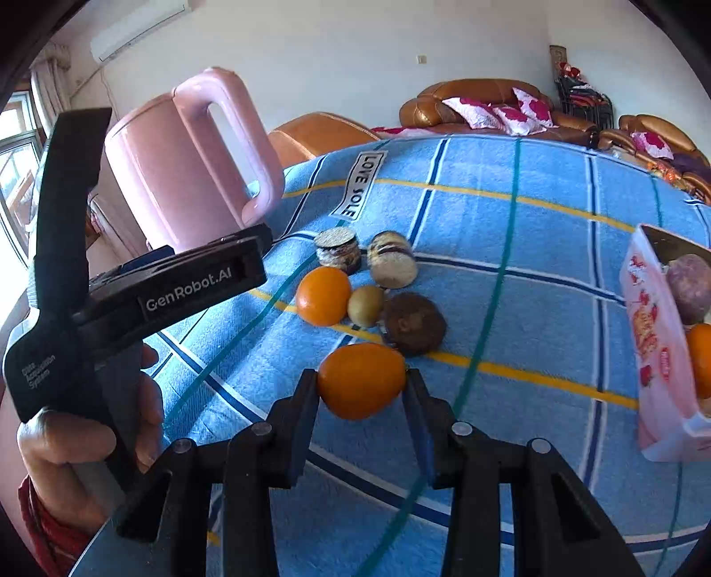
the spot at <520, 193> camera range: 195 millimeters.
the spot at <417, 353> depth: 137 millimeters.
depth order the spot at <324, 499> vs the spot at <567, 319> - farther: The spot at <567, 319>.
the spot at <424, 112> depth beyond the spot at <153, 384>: 1626 millimeters.
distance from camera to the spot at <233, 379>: 167 millimeters.
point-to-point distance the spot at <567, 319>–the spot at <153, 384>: 243 millimeters.
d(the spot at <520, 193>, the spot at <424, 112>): 2145 millimeters.
